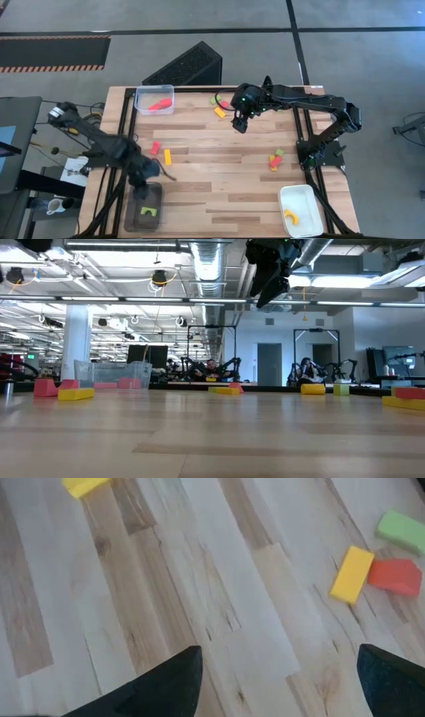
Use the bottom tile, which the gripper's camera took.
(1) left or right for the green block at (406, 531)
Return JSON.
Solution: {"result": "right"}
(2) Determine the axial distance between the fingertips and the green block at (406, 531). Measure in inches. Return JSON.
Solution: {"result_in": 9.3}
